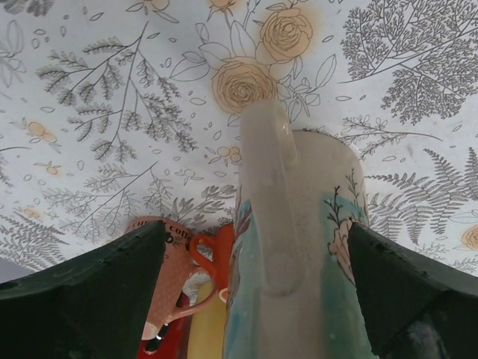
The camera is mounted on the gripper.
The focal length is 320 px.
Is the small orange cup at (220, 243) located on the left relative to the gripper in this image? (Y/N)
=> Y
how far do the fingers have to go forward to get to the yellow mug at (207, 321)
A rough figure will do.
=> 2 cm
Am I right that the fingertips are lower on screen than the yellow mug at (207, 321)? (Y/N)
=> N
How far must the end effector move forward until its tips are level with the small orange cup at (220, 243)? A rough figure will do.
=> 6 cm
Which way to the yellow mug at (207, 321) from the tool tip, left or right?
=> left
